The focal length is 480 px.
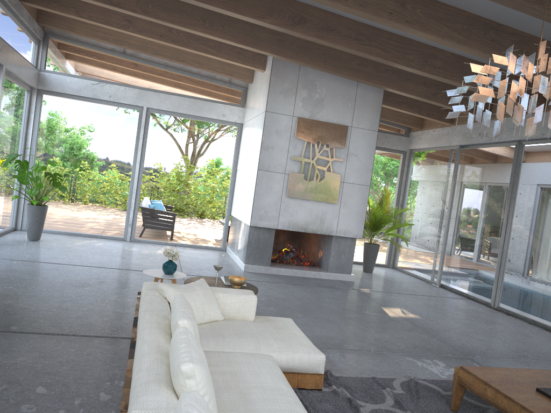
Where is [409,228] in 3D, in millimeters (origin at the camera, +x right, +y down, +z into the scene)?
(2942, 478, 10458)

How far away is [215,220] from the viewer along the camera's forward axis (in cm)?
994

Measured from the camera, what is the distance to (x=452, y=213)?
9175mm

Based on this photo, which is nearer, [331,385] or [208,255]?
[331,385]

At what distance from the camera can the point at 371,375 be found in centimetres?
396

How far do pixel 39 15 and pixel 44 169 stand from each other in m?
2.91

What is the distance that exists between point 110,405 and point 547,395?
9.09 ft

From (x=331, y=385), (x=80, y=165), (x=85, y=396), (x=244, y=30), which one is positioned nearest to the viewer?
(x=85, y=396)

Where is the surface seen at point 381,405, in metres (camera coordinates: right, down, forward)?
(0.76, 1.43, 3.43)

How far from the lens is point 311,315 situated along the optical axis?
5.68 metres

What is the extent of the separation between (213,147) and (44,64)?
350cm

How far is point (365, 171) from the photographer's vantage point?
835 cm

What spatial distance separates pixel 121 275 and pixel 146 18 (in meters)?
3.64

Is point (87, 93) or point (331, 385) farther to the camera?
point (87, 93)

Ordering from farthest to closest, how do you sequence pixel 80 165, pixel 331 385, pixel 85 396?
pixel 80 165, pixel 331 385, pixel 85 396

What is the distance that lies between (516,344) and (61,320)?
5038 mm

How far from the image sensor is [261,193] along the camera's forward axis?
794 cm

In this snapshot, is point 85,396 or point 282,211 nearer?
point 85,396

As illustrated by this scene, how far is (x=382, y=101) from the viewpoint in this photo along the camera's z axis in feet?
29.0

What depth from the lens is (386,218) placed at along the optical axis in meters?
9.25

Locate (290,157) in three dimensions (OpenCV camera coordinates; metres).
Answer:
(0.25, -0.83, 8.02)

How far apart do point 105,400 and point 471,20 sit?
5.21m

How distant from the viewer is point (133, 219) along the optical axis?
9505 mm
